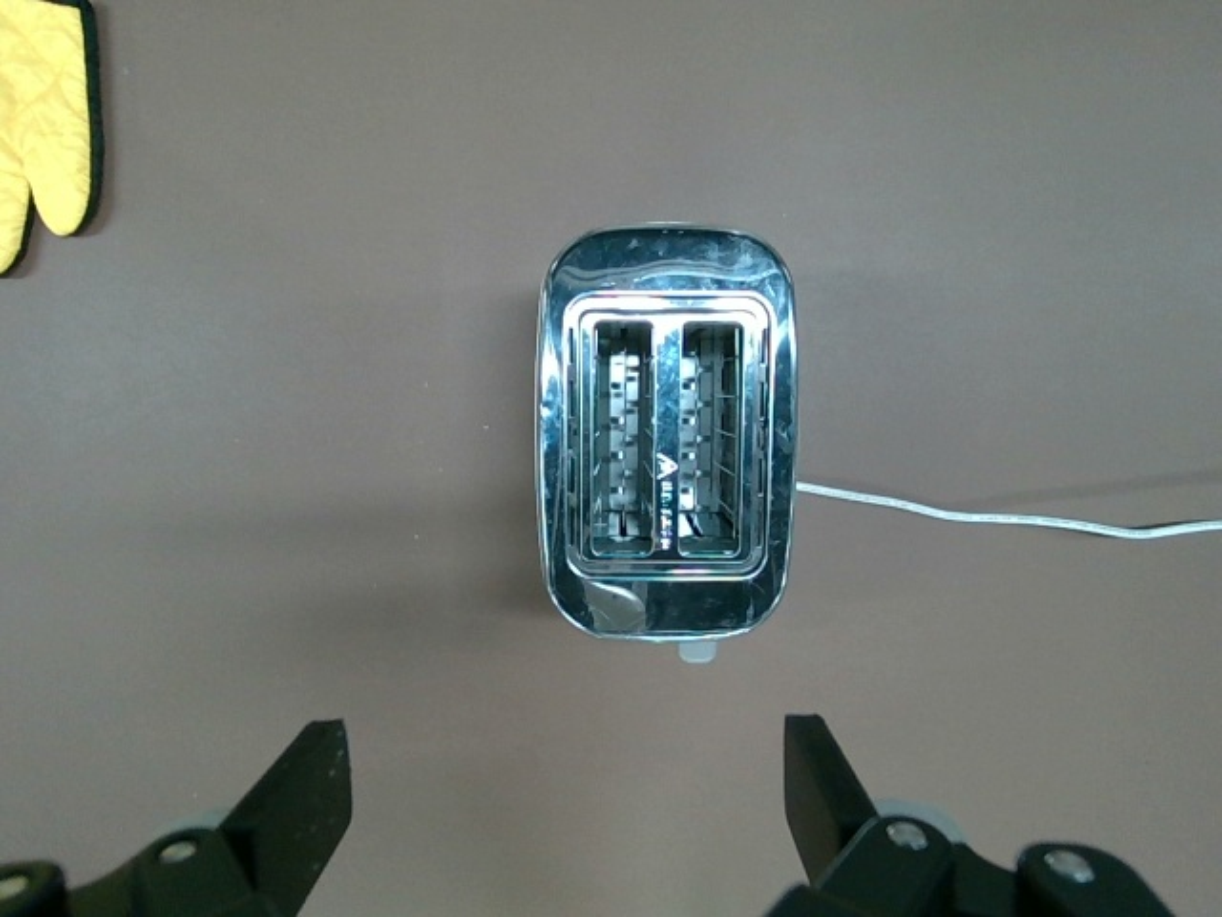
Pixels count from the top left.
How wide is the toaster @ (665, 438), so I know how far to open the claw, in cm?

15.5 cm

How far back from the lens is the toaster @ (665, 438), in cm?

43.7 cm

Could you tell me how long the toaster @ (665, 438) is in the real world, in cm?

24.7 cm

